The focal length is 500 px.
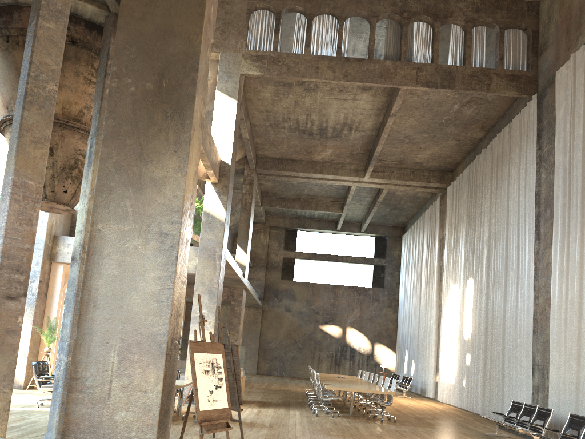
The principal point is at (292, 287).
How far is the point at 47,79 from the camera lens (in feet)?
18.2

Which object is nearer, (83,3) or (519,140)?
(83,3)

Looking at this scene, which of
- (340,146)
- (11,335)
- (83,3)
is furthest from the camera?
(340,146)

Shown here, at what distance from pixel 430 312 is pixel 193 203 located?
16925 millimetres

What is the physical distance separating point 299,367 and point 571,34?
69.5 feet

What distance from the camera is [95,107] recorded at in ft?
24.5

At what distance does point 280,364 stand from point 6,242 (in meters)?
24.5

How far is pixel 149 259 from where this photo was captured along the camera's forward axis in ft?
19.5

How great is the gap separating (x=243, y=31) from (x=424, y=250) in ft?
44.7

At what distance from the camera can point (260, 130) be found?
1831 cm

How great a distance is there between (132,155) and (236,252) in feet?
46.7

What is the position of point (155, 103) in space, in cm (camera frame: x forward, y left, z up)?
(618, 168, 227)

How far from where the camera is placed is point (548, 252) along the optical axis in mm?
12098

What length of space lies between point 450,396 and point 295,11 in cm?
1359

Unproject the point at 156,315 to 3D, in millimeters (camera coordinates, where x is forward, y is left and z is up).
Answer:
(5851, 1581, -331)

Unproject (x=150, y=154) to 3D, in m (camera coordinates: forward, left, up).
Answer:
(6.10, 1.72, 1.61)

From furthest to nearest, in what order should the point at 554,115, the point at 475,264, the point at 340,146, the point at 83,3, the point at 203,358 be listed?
the point at 340,146, the point at 475,264, the point at 554,115, the point at 83,3, the point at 203,358

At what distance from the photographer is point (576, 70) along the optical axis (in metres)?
11.2

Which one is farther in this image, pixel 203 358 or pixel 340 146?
pixel 340 146

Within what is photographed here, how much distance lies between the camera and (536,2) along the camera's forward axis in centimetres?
1377

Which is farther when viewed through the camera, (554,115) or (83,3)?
(554,115)

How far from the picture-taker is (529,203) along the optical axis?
42.6 feet

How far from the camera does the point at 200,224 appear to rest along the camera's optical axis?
47.0 feet
